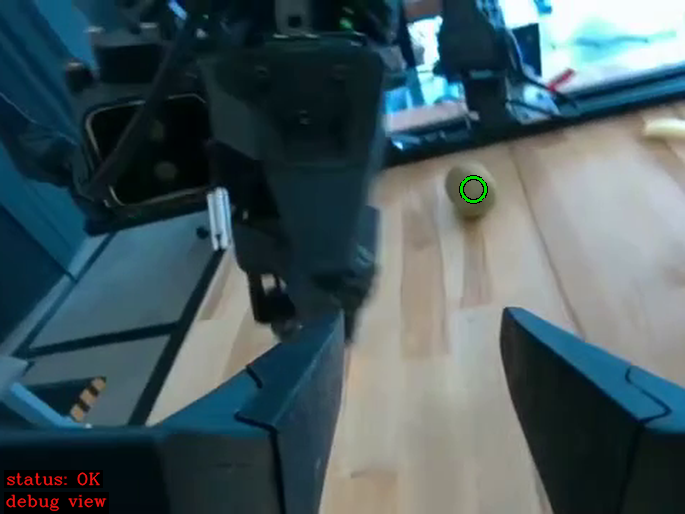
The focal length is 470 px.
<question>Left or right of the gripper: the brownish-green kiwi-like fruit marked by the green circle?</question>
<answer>Pretty sure it's right.</answer>
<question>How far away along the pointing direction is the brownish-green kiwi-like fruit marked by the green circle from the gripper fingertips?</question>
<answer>About 38.6 centimeters.</answer>
